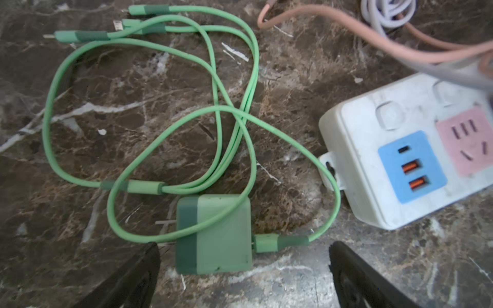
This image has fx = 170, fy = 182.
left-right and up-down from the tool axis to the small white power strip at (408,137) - Right 10.3 centimetres, then up 4.8 centimetres
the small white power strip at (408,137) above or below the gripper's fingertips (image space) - Above
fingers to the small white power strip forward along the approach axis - 3.7 centimetres
